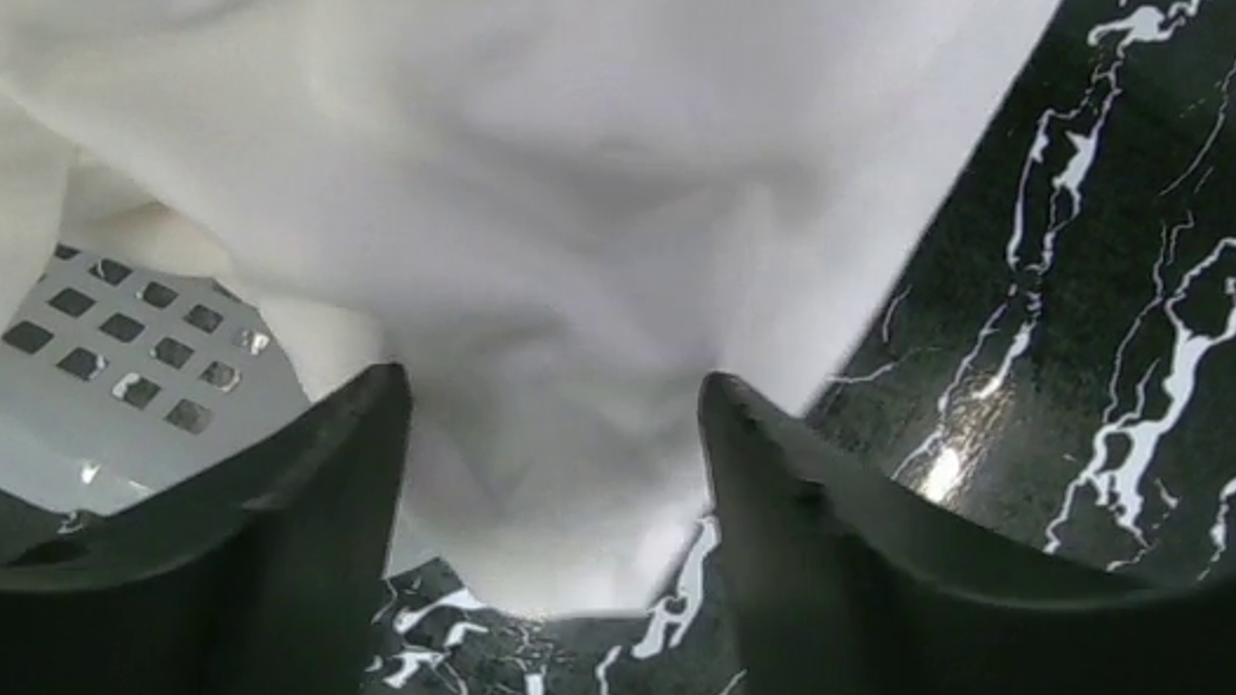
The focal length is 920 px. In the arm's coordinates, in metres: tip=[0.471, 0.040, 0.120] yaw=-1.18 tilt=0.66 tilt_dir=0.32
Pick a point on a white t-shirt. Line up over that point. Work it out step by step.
White t-shirt: at (515, 59)
Spot straight below the gripper: (553, 397)
Gap right in the picture ≈ -0.007 m
Gap up in the picture ≈ 0.052 m
Picture right, in the arm's axes = (cos(yaw), sin(yaw)) = (cos(-1.18), sin(-1.18)) = (0.381, -0.925)
Picture up, in the arm's axes = (-sin(yaw), cos(yaw)) = (0.925, 0.381)
Move = gap right · picture right + gap up · picture up = -0.007 · (0.381, -0.925) + 0.052 · (0.925, 0.381) = (0.045, 0.026) m
Goal = tip + move = (0.471, 0.040) + (0.045, 0.026) = (0.516, 0.066) m
Length of the move = √(0.045² + 0.026²) = 0.052 m
Lined up before moving (within 0.02 m)? 0.052 ≥ 0.02, so no
